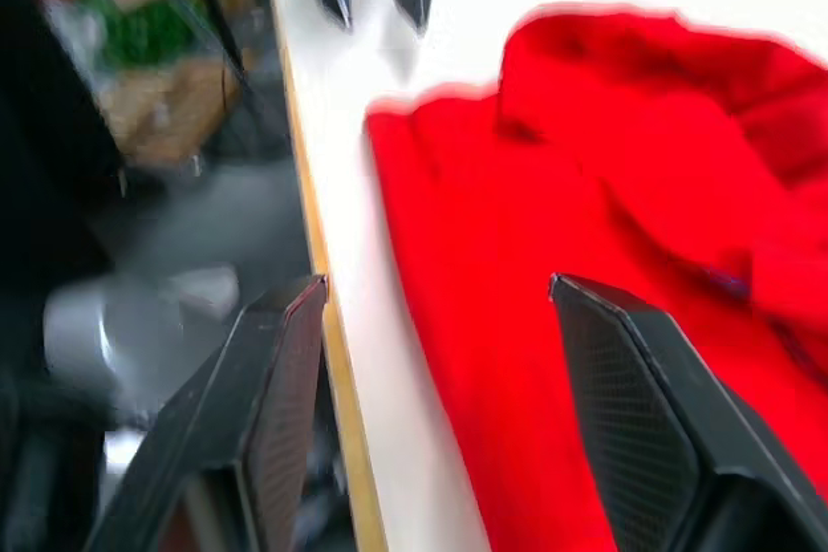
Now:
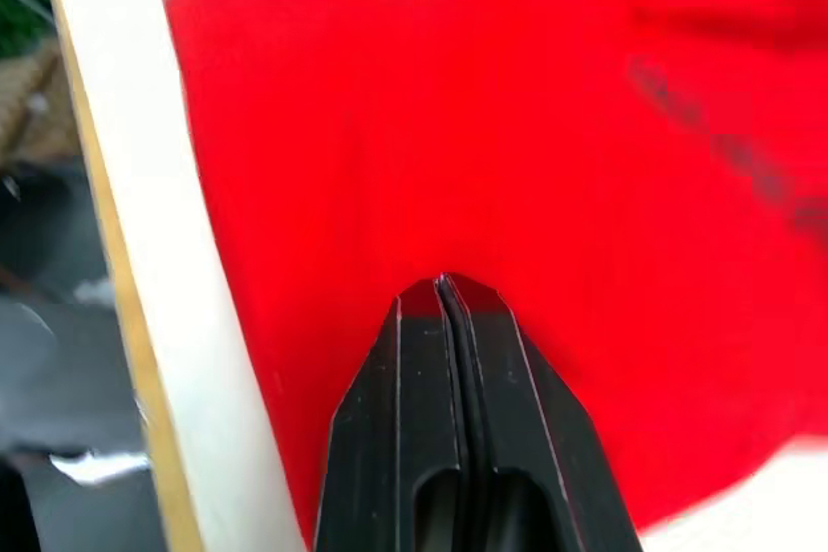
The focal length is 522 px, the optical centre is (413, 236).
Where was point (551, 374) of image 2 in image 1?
on the gripper
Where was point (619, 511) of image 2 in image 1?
on the gripper
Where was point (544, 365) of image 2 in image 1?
on the gripper
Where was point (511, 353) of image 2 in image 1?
on the gripper
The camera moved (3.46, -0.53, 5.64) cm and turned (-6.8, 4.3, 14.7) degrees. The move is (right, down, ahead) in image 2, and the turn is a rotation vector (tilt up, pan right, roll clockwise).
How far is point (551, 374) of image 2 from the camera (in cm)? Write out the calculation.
Match in image 1: it moves with the camera, so can't triangulate
Depth ≈ 6.6 cm
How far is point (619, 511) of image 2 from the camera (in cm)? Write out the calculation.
Match in image 1: it moves with the camera, so can't triangulate
Depth ≈ 5.4 cm
